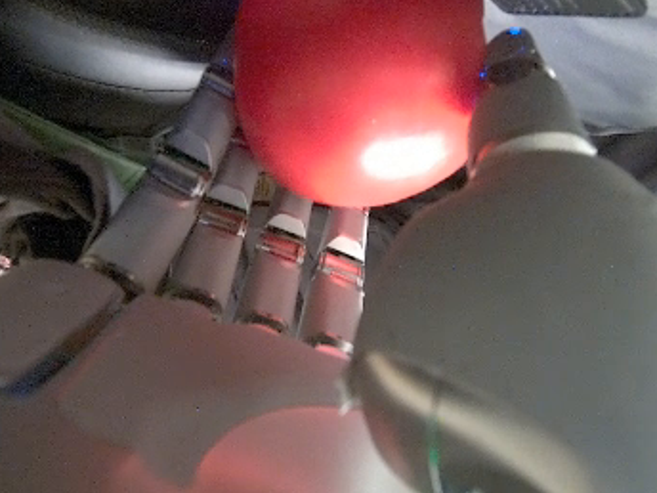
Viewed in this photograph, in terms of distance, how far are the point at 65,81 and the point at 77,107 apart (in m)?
0.025

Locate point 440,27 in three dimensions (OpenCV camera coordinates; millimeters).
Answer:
(24, -45, 94)

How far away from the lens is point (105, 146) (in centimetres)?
22.4

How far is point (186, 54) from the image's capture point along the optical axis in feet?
0.508

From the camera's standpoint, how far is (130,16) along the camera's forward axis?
0.134 metres

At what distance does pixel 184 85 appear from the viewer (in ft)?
0.590

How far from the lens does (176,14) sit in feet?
0.440

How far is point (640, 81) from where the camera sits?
0.167 metres

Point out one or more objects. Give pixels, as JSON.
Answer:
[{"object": "red ball", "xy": [360, 65]}]

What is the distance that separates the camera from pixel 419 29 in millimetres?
93

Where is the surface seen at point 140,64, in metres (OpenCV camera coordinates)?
(-0.074, -0.066, 0.159)

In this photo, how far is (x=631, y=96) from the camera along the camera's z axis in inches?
7.07
